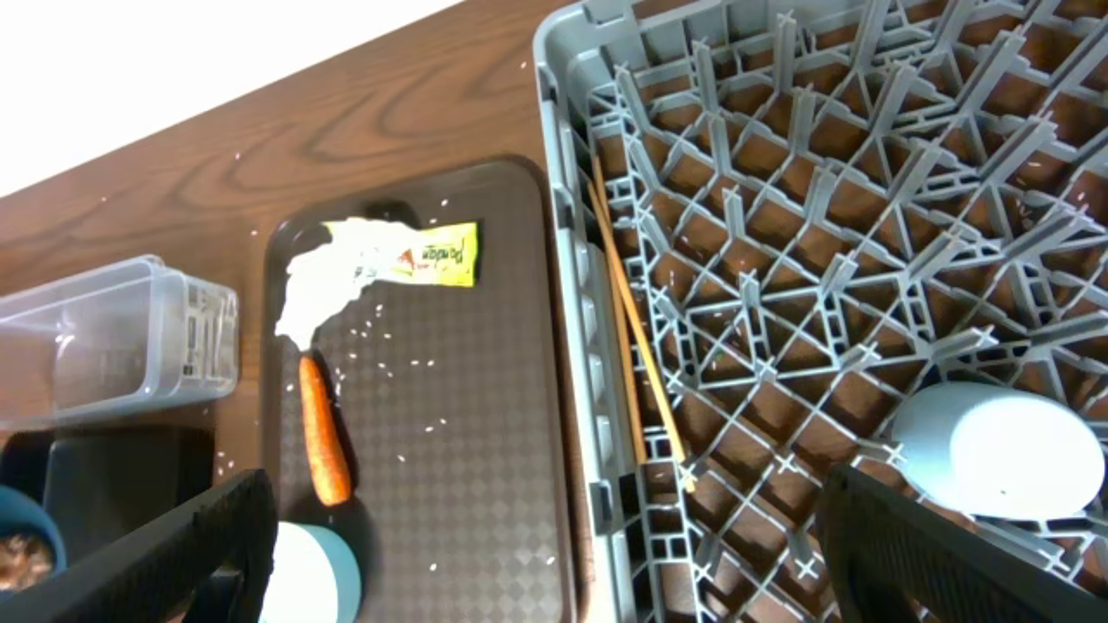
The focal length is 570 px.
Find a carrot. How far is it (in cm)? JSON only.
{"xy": [321, 435], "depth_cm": 49.2}
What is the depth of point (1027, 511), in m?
0.254
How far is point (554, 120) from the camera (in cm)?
38.6
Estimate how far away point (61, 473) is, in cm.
62.8
